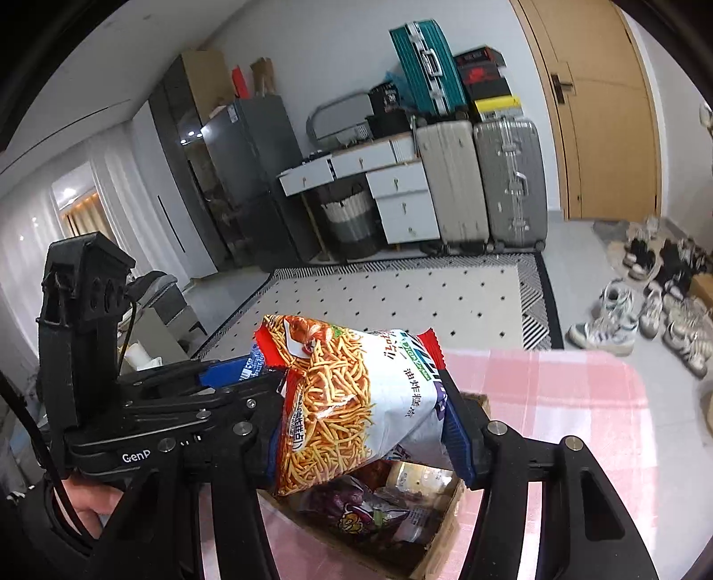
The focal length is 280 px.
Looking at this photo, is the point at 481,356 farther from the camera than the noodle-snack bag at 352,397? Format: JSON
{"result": true}

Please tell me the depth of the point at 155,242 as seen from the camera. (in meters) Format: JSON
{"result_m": 2.388}

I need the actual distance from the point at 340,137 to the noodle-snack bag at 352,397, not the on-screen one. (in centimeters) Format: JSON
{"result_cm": 198.2}

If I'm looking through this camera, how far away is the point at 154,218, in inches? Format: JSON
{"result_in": 91.2}

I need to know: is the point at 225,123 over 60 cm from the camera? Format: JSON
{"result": true}

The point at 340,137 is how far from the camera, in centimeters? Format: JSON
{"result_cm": 164.0}

